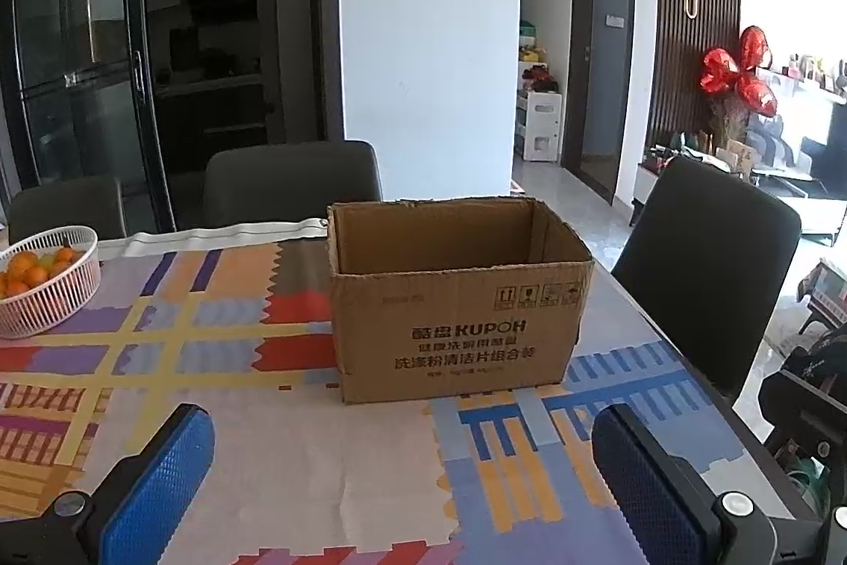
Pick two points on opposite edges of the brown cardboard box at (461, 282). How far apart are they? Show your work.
Real size ≈ 20.6 cm
Edge pixels: (459, 200), (466, 392)
Apparent size = √((466 − 459)² + (392 − 200)²) = 192 px
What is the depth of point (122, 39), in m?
1.323
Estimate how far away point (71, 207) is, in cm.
81.5
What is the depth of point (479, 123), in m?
1.542
